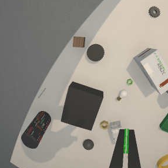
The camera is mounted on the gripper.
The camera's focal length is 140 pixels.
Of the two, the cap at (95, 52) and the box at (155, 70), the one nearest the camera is the box.
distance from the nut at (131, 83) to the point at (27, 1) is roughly 115.6 cm
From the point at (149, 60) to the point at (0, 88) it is 144.9 cm.
